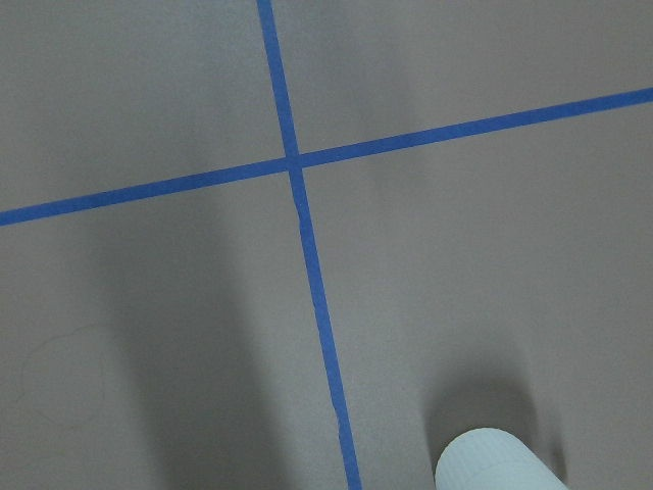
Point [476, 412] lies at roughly 35.7 cm from the camera.
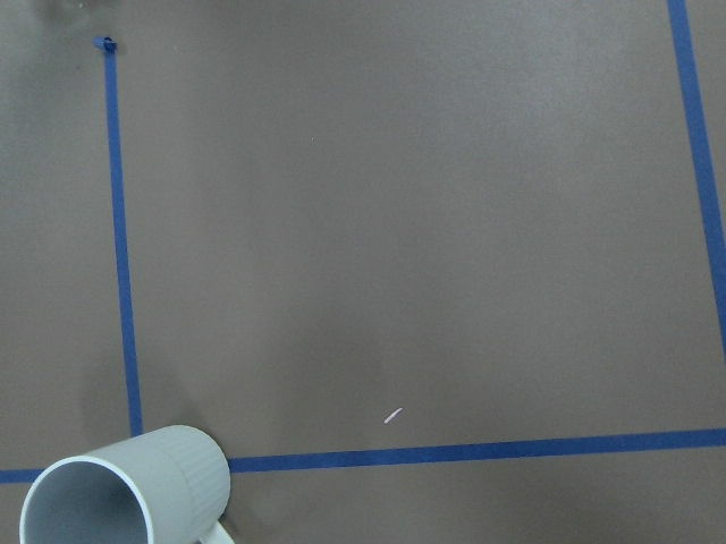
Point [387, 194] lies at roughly 35.2 cm from the camera.
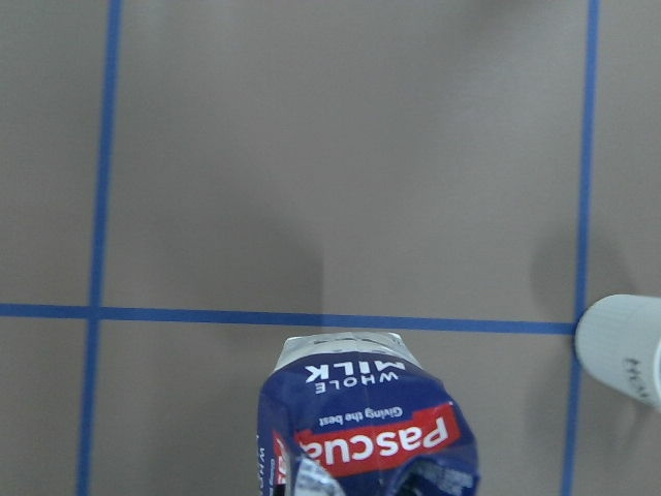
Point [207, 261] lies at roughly 39.4 cm from the camera.
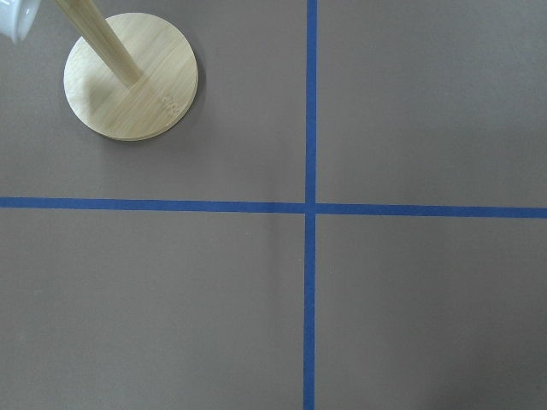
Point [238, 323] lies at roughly 36.4 cm from the camera.
